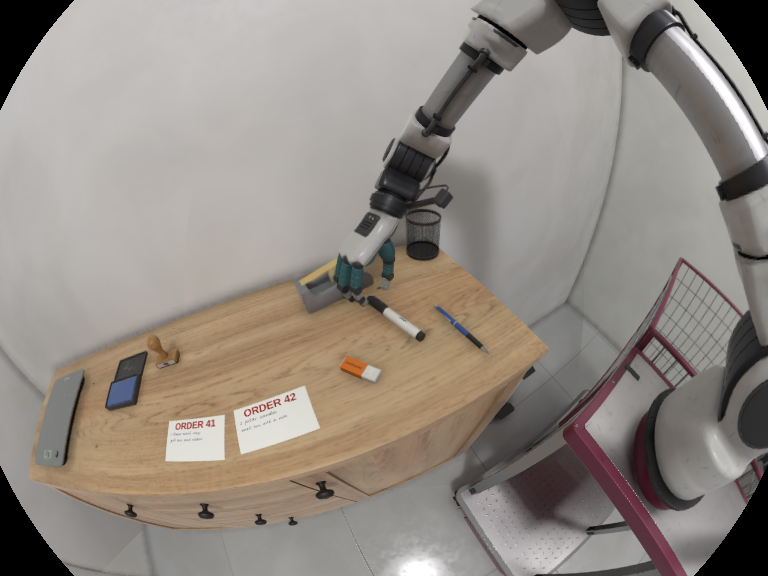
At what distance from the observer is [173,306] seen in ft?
1.521

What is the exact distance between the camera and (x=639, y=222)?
84.0 centimetres

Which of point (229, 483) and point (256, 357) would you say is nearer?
point (229, 483)

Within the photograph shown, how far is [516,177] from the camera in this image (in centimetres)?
67.1

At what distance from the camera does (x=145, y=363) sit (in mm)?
374

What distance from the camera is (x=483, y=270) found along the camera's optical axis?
33.85 inches

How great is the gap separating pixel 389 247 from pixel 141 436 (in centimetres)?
56.9

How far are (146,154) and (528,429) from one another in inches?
61.52

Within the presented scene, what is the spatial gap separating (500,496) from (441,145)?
103.5 centimetres

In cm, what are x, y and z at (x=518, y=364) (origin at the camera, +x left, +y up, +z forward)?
(-21.3, -12.1, 35.4)

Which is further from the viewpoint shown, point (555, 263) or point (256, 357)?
point (555, 263)

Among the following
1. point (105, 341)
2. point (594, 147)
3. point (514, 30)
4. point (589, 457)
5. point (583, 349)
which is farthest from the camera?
point (583, 349)

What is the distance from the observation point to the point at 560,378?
1.088 meters

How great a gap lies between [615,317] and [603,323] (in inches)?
4.37

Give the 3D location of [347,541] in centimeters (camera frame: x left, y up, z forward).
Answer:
(14.0, -97.0, 62.3)

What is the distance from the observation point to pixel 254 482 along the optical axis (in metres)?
0.234

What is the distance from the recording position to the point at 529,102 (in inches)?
20.55

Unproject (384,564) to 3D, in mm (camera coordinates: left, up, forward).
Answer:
(-2, -1026, 542)

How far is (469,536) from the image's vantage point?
601 mm

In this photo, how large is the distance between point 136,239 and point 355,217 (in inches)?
19.64

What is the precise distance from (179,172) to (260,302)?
1.063ft

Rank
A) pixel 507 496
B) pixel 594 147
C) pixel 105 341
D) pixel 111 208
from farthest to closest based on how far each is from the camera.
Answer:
pixel 594 147, pixel 507 496, pixel 105 341, pixel 111 208

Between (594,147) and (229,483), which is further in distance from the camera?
(594,147)
